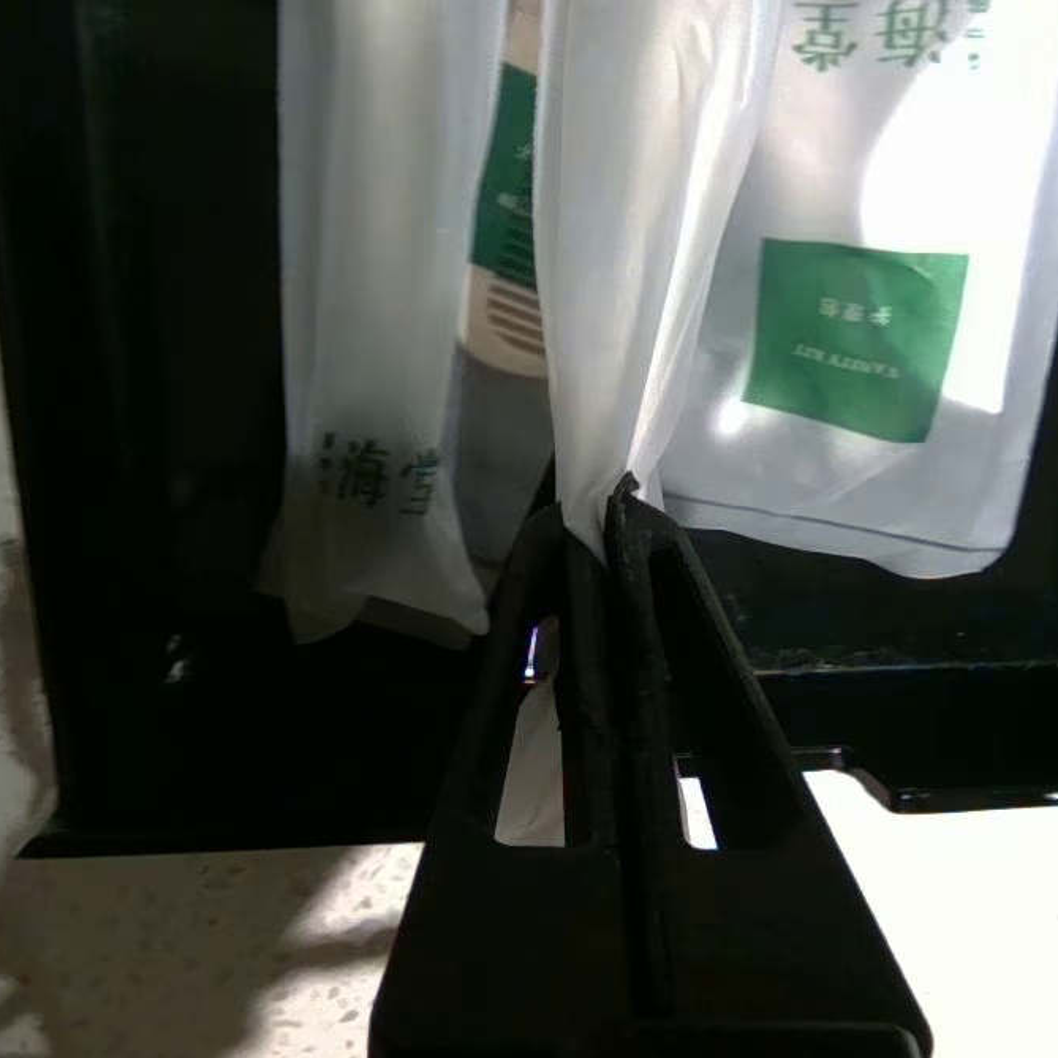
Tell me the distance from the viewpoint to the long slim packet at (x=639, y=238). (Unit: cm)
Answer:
Its depth is about 13.3 cm.
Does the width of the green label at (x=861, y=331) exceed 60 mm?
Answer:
No
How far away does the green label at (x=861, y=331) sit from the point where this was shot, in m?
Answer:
Close to 0.157 m.
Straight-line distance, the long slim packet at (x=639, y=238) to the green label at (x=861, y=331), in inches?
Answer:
Just about 1.8 in.
